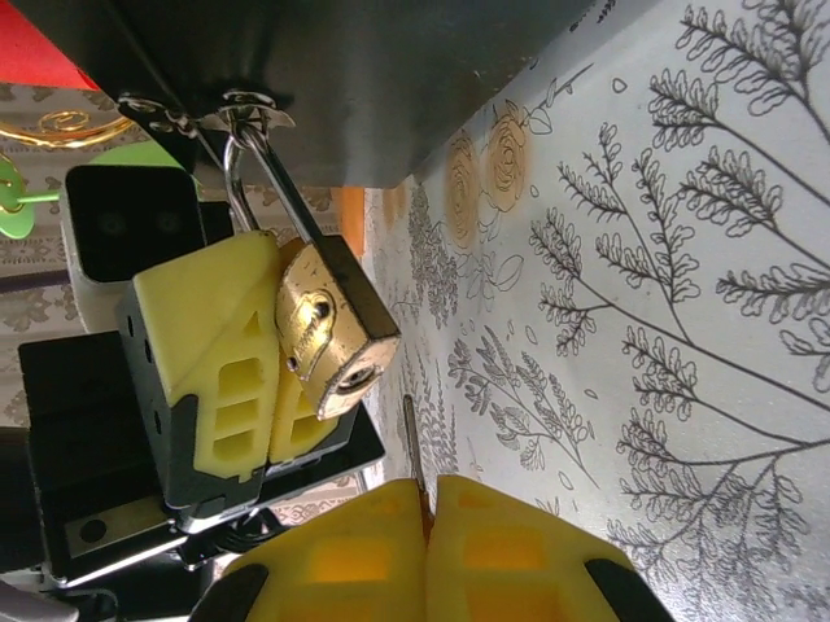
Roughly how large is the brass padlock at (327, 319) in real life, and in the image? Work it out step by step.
Physical span ≈ 3.1 cm
Edges: (293, 261), (367, 389)
Span in pixels = √((367 - 293)² + (389 - 261)²) = 148 px
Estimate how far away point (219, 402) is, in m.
0.115
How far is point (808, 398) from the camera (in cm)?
6.0
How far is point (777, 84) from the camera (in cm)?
6.1
